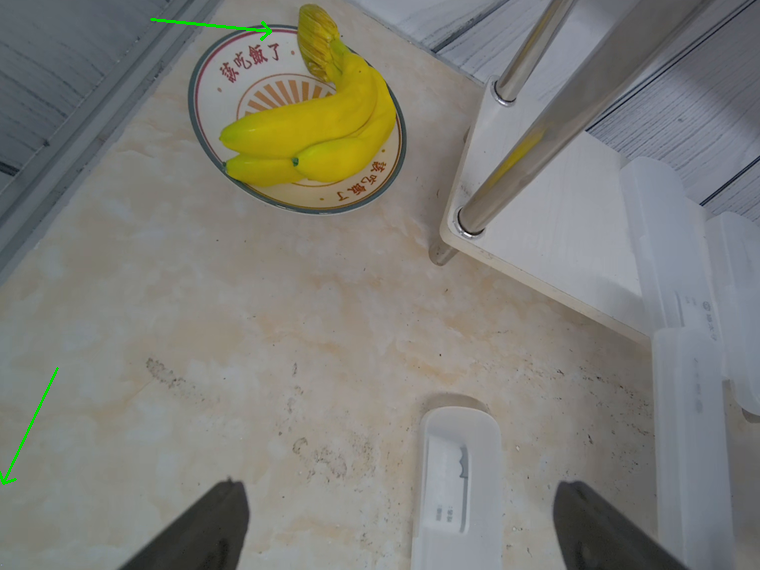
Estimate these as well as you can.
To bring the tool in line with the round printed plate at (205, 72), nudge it left.
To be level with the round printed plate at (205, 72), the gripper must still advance 29.3 cm.
